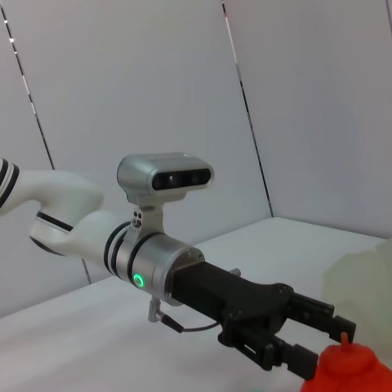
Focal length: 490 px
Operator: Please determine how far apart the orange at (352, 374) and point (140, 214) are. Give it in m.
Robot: About 0.234 m.
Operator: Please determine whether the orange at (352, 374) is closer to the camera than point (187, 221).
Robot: Yes.
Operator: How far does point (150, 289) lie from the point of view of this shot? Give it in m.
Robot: About 0.455 m.
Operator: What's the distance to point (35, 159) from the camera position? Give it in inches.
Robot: About 34.4 in.
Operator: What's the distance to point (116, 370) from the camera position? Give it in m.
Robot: About 0.572 m.
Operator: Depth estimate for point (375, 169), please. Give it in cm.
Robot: About 73.8 cm.
